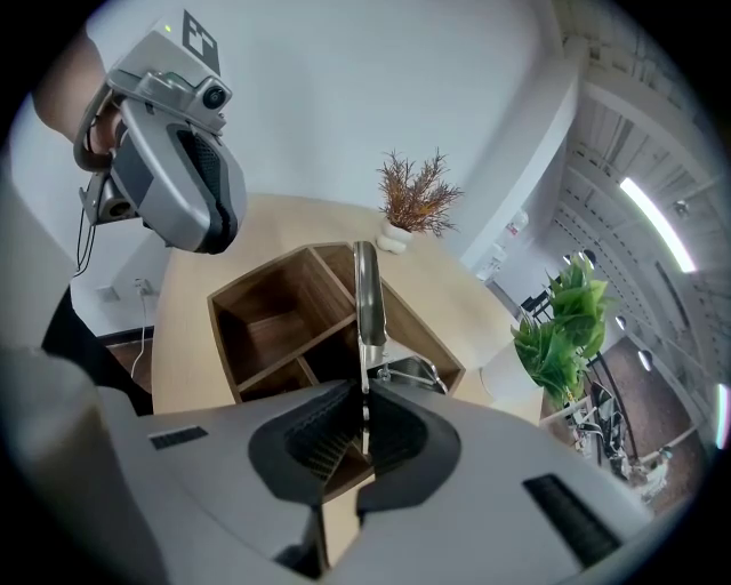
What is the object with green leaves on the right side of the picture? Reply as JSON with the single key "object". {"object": "potted plant"}
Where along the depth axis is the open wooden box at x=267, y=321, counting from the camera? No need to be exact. 212 millimetres
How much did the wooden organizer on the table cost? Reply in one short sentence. I can't tell from the photo how much the wooden organizer cost.
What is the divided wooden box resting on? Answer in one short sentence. The divided wooden box is resting on a light wooden table.
